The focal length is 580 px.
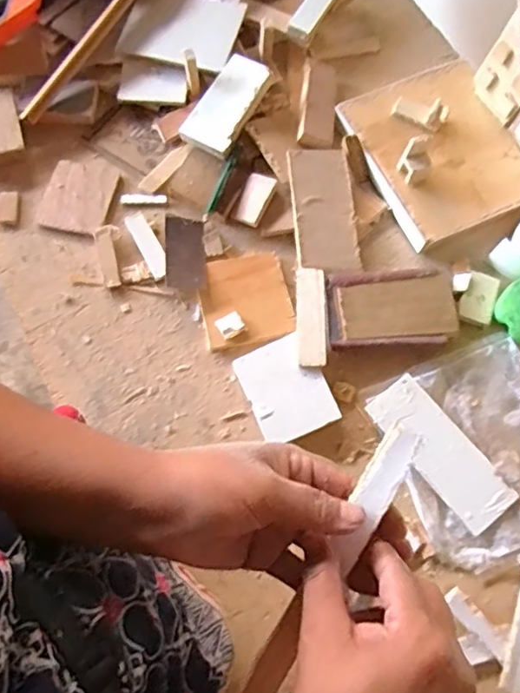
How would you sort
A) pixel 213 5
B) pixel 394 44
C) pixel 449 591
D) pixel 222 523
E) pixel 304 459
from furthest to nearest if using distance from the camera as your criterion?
pixel 394 44 → pixel 213 5 → pixel 449 591 → pixel 304 459 → pixel 222 523

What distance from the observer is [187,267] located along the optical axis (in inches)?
20.13

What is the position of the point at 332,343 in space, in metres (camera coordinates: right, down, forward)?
(0.062, -0.004, 0.498)

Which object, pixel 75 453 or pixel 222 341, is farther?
pixel 222 341

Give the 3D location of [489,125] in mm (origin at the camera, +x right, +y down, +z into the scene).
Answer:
(224, -218, 560)

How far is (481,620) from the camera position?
17.56 inches

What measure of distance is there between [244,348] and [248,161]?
18.4 centimetres

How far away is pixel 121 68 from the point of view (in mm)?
558

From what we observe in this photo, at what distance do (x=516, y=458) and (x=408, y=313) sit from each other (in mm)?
147

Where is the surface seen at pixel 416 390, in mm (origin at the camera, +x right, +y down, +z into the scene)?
(130, 35, 493)

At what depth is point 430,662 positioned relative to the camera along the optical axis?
271 millimetres

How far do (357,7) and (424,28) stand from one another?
0.078 metres

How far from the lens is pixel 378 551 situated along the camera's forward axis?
1.077 ft

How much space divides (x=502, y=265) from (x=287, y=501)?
337mm

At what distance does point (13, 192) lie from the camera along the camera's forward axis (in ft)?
1.740

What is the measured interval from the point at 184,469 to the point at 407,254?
32.2cm

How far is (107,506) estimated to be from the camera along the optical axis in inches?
12.46

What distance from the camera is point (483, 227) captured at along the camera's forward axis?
55.2cm

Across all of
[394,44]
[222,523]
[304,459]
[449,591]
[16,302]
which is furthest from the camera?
[394,44]

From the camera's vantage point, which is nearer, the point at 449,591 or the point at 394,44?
the point at 449,591

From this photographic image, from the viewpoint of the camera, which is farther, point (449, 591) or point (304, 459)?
point (449, 591)

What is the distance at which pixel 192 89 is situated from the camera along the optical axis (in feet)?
1.806

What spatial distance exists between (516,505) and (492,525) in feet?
0.082
